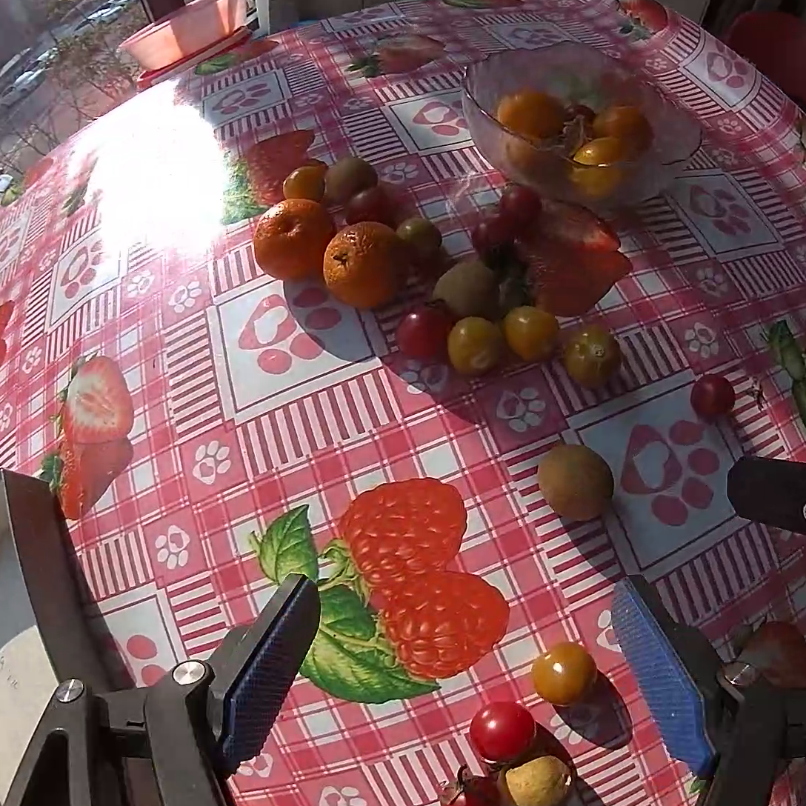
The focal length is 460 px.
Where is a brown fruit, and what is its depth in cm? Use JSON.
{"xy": [350, 174], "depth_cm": 18.4}
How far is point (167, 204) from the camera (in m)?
0.205
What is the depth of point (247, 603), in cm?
15.4
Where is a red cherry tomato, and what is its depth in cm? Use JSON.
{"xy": [498, 732], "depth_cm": 13.0}
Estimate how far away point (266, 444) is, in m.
0.170
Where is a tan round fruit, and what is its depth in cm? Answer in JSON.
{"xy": [573, 475], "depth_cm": 14.9}
